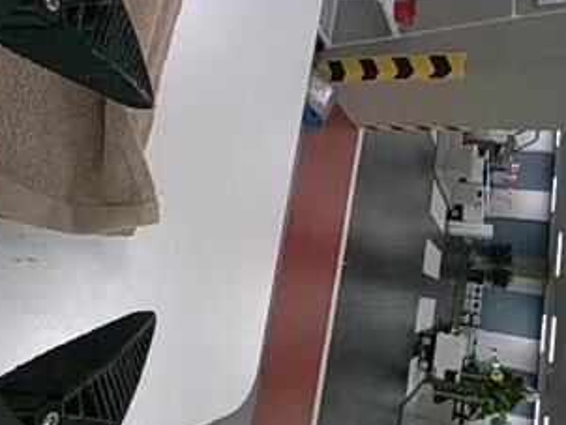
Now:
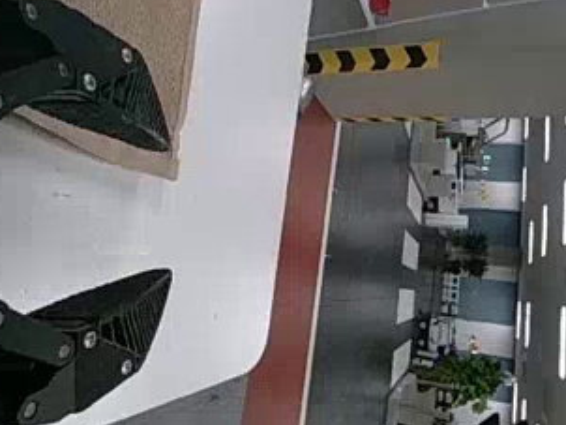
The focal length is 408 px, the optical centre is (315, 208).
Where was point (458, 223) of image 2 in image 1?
[483, 232]
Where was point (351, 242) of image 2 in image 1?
[370, 248]
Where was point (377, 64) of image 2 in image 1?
[400, 73]
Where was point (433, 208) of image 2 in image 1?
[458, 216]
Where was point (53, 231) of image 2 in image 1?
[15, 294]
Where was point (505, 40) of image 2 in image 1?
[534, 51]
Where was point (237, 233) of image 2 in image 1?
[223, 273]
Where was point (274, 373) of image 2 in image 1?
[286, 379]
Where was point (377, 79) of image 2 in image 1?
[400, 88]
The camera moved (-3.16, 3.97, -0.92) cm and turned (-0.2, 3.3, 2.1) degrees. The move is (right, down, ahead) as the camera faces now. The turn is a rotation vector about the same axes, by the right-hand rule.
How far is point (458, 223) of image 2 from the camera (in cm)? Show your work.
Match in image 1: (483, 232)
Lens distortion: small
Corrected for the turn = (483, 232) rotated by (0.2, -3.3, -2.1) degrees = (457, 224)
Shift in x = 457 − 458 = -1 px, too small to triangulate
Estimated depth ≈ 887.0 cm
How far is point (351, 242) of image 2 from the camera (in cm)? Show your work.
Match in image 1: (370, 248)
Lens distortion: small
Corrected for the turn = (370, 248) rotated by (0.2, -3.3, -2.1) degrees = (348, 245)
Shift in x = 348 − 351 = -3 px, too small to triangulate
Estimated depth ≈ 377.8 cm
